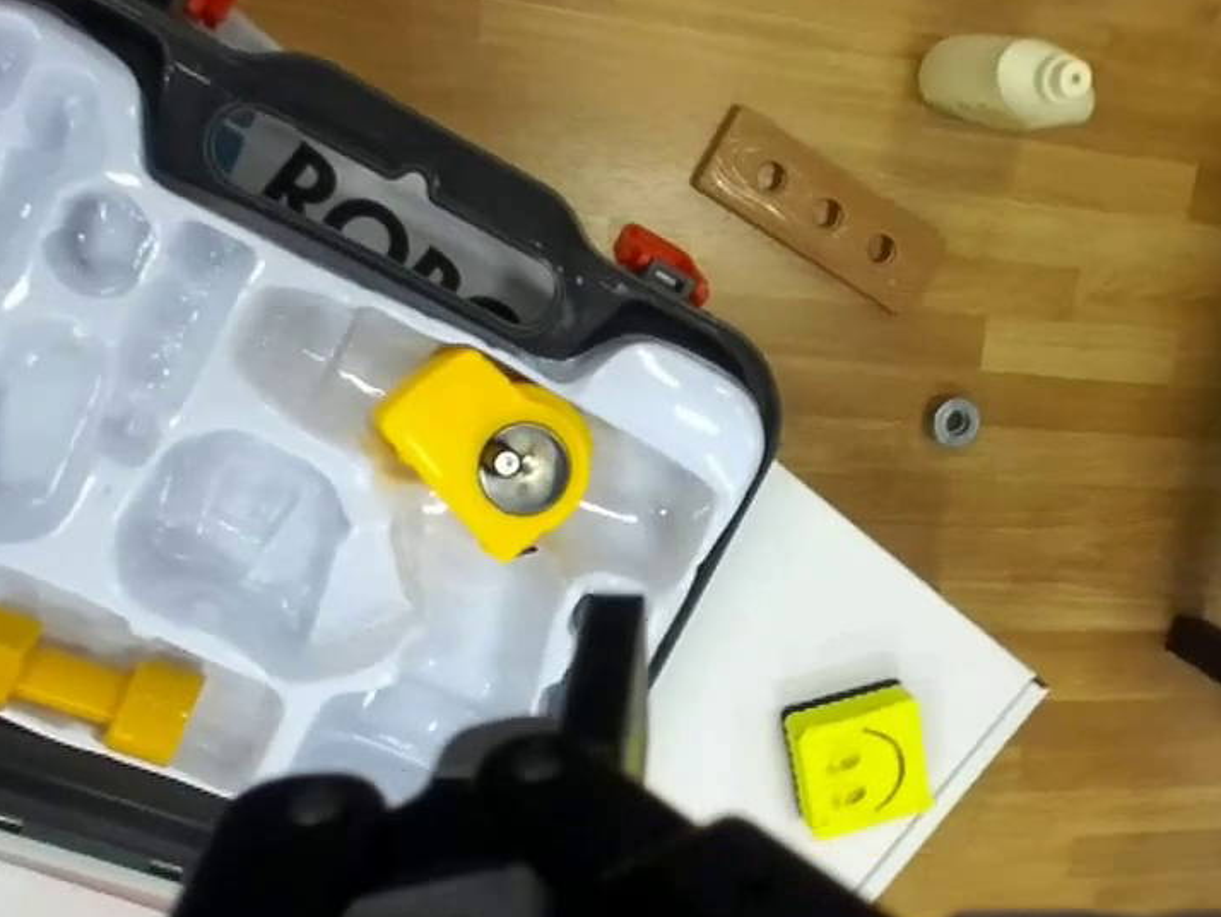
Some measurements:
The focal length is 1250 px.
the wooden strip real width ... 4.2cm
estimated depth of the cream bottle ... 50.5cm
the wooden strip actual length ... 12.2cm
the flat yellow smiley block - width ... 5.4cm
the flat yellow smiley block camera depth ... 48.5cm
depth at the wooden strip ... 56.7cm
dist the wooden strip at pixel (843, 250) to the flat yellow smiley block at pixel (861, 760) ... 22.8cm
